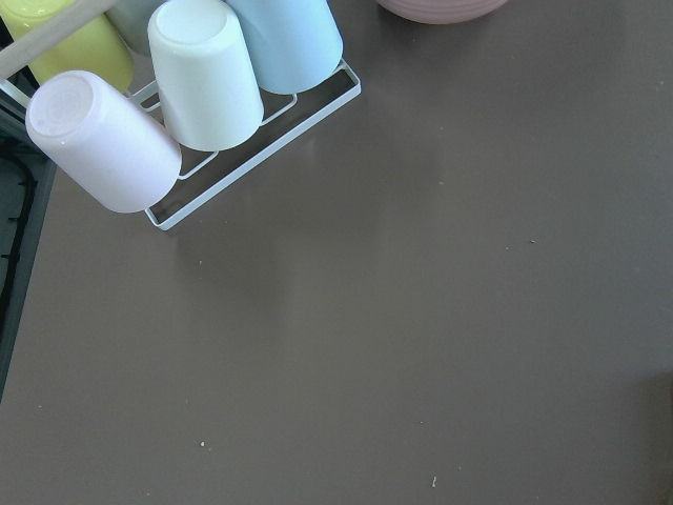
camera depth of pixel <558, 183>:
0.424 metres
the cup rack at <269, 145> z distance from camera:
0.463 metres
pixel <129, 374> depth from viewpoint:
0.439 metres
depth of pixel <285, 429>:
0.408 metres
